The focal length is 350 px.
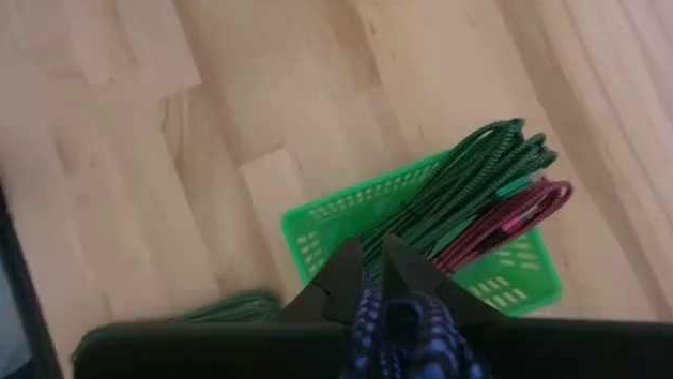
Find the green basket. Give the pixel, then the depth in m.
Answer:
(318, 239), 0.272 m

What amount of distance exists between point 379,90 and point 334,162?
0.227ft

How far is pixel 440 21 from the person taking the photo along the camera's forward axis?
0.935 ft

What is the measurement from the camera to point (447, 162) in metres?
0.216

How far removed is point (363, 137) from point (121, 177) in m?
0.206

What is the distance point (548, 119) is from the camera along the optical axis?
0.908ft

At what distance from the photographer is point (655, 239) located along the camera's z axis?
268 millimetres

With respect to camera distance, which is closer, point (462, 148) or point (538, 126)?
point (462, 148)

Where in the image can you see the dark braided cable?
(407,318)

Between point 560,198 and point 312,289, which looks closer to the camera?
point 312,289

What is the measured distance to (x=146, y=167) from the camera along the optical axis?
0.291 m

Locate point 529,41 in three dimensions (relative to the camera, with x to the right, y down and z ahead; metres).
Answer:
(0.156, -0.120, 0.281)

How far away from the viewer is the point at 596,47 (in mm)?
278

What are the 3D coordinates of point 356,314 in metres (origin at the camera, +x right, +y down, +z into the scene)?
(0.004, 0.023, 0.063)

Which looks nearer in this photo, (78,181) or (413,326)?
(413,326)

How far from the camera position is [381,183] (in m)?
0.233

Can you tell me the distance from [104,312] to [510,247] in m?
0.324

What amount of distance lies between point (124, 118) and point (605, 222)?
0.401 meters

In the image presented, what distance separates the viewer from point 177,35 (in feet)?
0.970
